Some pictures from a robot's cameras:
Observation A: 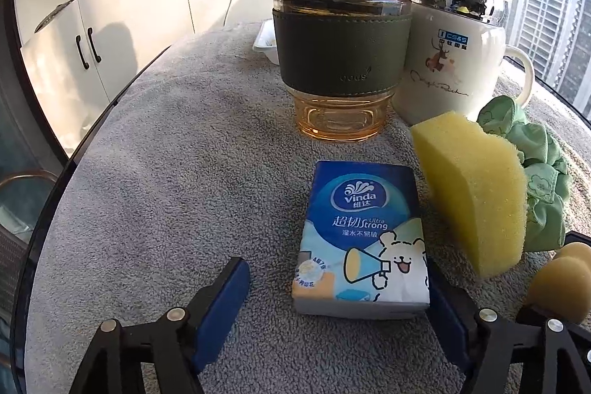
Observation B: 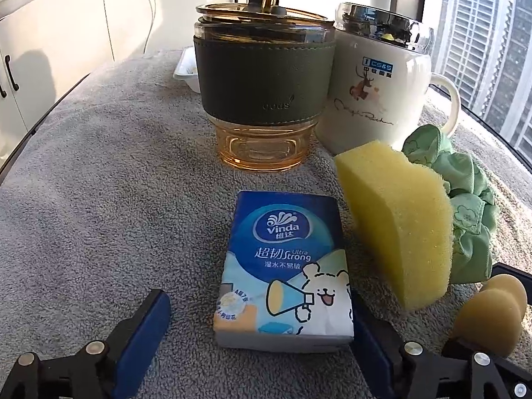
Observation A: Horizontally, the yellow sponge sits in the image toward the right.
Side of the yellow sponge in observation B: right.
